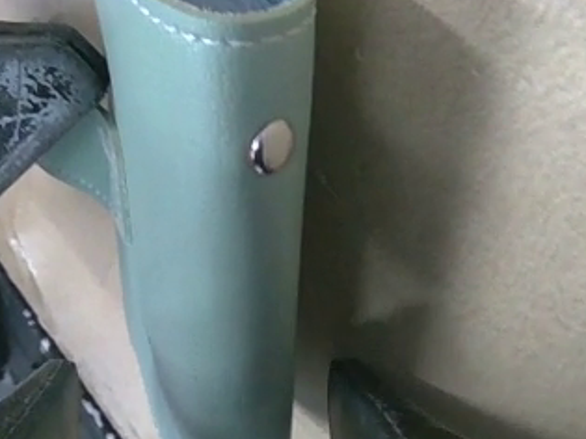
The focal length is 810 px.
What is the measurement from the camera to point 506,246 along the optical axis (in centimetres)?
10.9

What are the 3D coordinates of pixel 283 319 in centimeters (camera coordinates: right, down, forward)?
(-0.2, 1.5, 11.8)

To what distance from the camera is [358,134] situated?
0.12 meters

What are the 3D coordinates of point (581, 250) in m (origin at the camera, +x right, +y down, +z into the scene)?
(0.034, 0.004, 0.100)

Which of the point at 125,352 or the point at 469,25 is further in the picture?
the point at 125,352

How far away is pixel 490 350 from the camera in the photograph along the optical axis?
119 millimetres

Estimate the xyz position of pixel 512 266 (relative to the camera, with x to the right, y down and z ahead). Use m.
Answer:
(0.028, 0.006, 0.109)

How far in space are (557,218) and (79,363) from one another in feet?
0.78

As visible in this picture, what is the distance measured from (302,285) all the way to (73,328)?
16.0cm

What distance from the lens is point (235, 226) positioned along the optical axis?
0.10 metres

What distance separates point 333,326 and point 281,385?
1.01 inches

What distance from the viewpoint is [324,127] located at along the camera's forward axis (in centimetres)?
13.0

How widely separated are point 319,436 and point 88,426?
17.2 centimetres

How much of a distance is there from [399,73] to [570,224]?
0.100 feet

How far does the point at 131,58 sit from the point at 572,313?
0.207 feet

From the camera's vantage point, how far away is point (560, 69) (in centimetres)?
9.4

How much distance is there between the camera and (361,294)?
13.8 centimetres

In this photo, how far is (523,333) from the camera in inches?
4.41

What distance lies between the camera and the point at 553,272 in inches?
4.11
